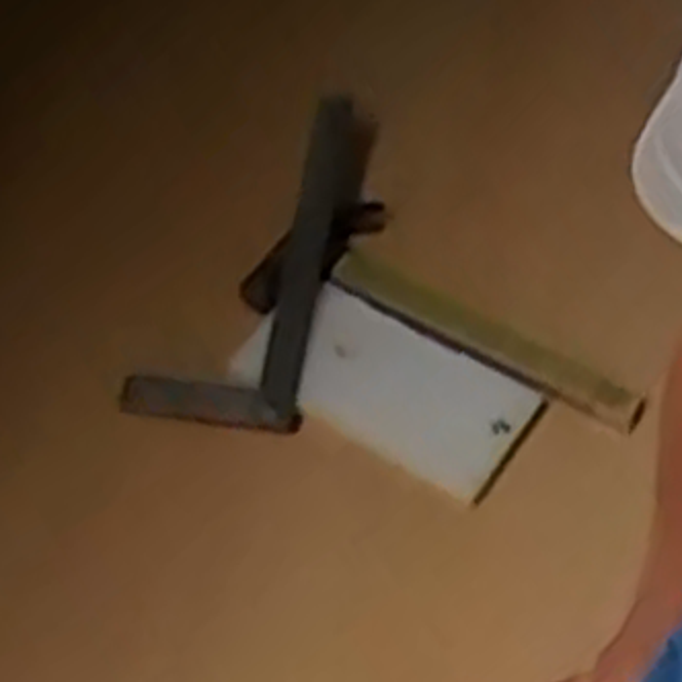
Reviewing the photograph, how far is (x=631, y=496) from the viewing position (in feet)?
3.39

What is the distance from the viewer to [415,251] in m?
1.21

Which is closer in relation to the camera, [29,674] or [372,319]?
[29,674]

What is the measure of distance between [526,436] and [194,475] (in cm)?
24.9

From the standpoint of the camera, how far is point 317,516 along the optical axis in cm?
99.8

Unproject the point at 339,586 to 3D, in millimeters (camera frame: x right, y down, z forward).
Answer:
(-1, 171, 983)

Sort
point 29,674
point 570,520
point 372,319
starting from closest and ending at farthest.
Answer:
point 29,674 < point 570,520 < point 372,319

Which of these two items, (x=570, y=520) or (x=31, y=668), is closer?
(x=31, y=668)

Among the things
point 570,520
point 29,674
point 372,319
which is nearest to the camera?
point 29,674

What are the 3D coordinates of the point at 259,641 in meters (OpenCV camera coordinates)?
(-0.056, 0.206, 0.959)

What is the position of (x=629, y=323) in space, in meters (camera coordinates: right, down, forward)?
(0.252, -0.015, 1.248)

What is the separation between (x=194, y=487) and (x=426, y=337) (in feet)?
0.79

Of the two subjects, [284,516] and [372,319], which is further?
[372,319]

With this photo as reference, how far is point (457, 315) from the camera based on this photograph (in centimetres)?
118.3

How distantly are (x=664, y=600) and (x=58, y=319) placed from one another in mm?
840

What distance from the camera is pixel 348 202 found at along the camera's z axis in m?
1.18

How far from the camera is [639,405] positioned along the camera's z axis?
3.522ft

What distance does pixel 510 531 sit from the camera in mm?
1022

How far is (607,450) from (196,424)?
303 mm

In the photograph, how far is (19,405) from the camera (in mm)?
1378

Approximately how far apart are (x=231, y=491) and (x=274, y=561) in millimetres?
58

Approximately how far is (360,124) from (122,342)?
434 millimetres

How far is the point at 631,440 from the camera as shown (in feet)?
3.47
